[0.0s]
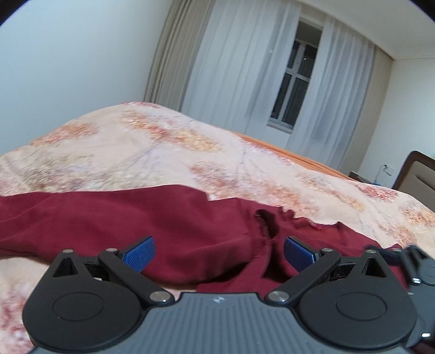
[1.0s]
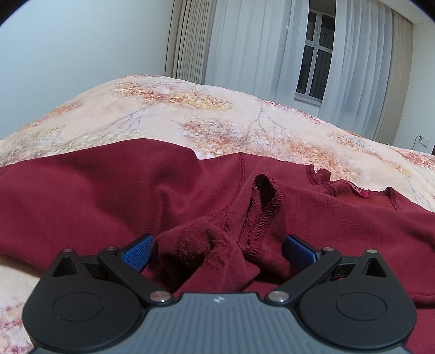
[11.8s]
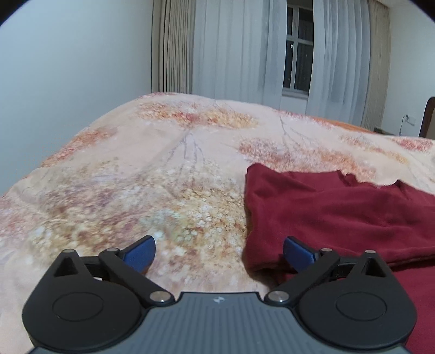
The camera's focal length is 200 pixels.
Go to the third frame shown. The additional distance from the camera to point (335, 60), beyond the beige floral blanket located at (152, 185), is 165.7 cm.
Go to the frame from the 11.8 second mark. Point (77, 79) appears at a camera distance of 107.2 cm.
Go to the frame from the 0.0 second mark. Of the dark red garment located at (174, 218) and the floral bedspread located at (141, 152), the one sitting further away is the floral bedspread.
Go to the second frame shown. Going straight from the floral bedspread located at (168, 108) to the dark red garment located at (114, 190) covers 26.0 cm.
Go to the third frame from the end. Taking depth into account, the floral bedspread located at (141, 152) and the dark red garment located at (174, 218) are 21.3 cm apart.
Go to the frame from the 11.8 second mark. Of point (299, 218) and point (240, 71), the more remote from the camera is point (240, 71).
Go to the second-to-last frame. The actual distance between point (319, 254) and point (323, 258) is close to 1.1 cm.
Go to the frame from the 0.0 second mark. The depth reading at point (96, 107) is 150.8 cm.
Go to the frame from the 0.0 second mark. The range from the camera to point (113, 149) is 36.7 cm.
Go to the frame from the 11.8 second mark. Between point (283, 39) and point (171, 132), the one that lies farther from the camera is point (283, 39).
